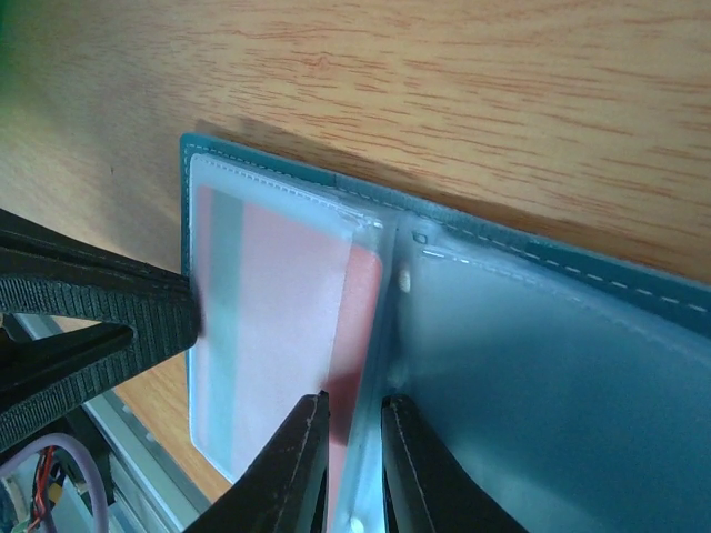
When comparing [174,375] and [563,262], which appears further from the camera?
[174,375]

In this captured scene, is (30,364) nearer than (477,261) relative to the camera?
No

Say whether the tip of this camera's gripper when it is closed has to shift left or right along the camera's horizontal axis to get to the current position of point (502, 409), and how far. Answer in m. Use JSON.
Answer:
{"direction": "right", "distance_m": 0.025}

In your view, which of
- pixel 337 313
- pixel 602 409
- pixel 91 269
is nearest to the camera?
pixel 602 409

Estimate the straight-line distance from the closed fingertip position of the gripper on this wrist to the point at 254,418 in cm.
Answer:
3.1

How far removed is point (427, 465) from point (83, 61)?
189 mm

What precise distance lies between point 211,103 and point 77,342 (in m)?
0.075

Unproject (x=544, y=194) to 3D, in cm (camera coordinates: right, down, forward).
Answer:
(3.0, -1.1, 6.7)

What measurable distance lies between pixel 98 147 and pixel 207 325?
109mm

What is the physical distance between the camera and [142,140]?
0.492 feet

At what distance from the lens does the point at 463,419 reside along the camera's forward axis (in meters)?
0.078

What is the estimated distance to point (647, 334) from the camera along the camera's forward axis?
57 mm

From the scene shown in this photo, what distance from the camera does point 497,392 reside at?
73 mm

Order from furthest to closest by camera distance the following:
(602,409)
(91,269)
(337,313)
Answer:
(91,269) → (337,313) → (602,409)

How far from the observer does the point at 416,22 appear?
75 millimetres

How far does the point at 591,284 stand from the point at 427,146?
0.118 feet

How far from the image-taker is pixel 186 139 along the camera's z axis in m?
0.129

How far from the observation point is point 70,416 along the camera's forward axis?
0.271 metres

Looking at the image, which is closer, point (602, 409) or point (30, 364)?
point (602, 409)

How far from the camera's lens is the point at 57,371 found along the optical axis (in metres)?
0.109

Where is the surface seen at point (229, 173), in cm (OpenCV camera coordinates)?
(-2.7, -2.0, 9.6)

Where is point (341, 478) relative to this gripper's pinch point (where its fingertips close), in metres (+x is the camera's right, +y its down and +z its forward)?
(-0.003, 0.015, 0.004)

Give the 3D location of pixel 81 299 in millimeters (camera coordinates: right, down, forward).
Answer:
(-62, 8, 99)

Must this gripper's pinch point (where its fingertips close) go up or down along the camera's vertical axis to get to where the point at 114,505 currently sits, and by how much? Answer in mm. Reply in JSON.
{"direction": "down", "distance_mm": 123}

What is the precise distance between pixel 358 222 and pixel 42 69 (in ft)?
0.675

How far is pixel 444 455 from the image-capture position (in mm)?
65

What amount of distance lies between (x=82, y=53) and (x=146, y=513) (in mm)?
235
